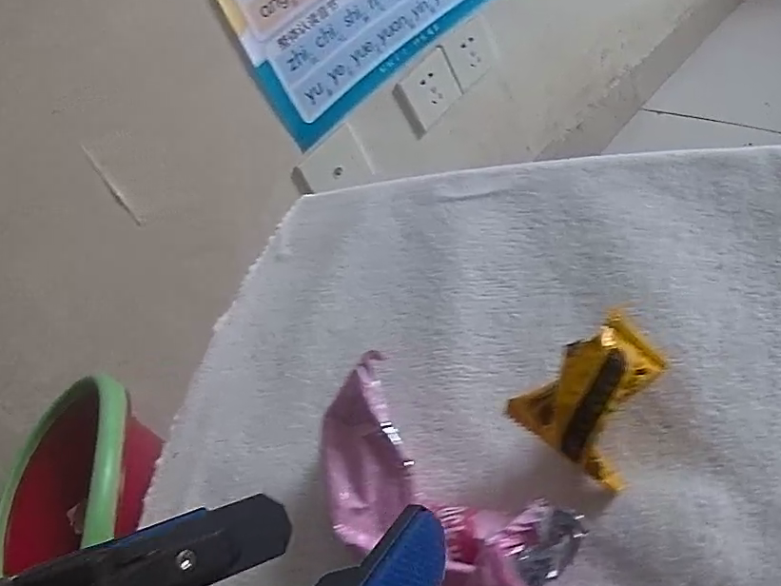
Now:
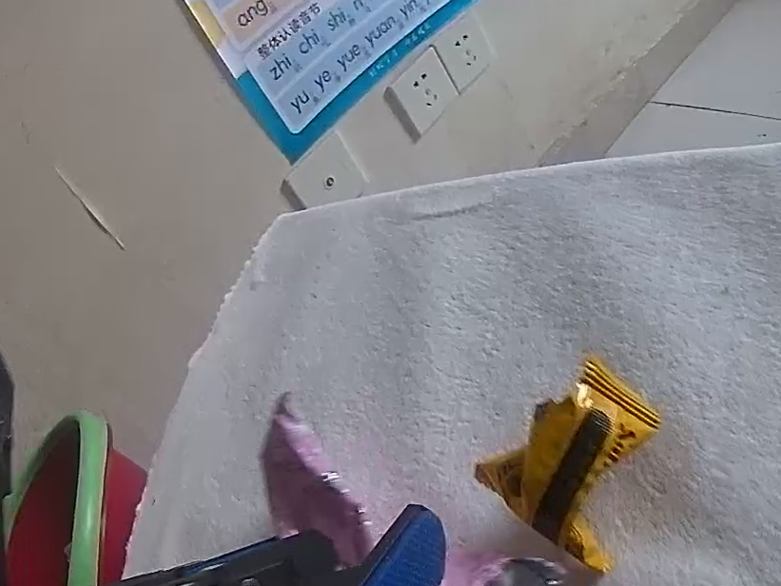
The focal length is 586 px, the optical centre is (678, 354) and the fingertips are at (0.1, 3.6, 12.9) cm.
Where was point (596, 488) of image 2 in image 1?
[611, 421]
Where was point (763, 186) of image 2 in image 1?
[754, 182]
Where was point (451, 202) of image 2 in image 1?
[474, 187]
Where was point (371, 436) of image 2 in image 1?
[401, 387]
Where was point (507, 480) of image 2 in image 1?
[537, 411]
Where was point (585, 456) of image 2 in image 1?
[607, 386]
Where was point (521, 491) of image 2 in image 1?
[551, 418]
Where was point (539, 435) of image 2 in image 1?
[570, 368]
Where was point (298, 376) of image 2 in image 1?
[328, 338]
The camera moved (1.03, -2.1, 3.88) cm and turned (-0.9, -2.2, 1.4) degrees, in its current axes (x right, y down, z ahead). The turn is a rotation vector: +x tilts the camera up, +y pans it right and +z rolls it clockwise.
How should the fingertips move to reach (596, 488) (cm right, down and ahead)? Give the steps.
Match in image 1: (611, 421)
Lens distortion: small
With the camera's turn undone = (611, 421) rotated by (0.9, 2.2, -1.4) degrees = (635, 413)
Shift in y = 413 − 488 = -75 px
Pixels from centre = 413 − 354 = 59 px
Depth = (focal length × move down − pixels from centre × move ahead) / shift = (586 × (-2.1) − 59 × 3.88) / (-75) = (-1230.6 − 228.92) / (-75) = -1459.52 / (-75) = 19.5 cm
Right of the camera ≈ -2.8 cm
Down from the camera ≈ 4.6 cm
Offset = (right, down, depth) − fingertips = (-2.8, 4.6, 19.5) − (0.1, 3.6, 12.9) = (-2.9, 1.0, 6.6) cm
Is that point where the fingertips would close? no
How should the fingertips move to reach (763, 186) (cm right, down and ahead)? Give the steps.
Match in image 1: (754, 182)
Lens distortion: too large to triangulate
Depth by eye ≈ 26.2 cm
Right of the camera ≈ 3.9 cm
Down from the camera ≈ -7.8 cm
Offset = (right, down, depth) − fingertips = (3.9, -7.8, 26.2) − (0.1, 3.6, 12.9) = (3.8, -11.4, 13.3) cm
Is that point where the fingertips would close? no
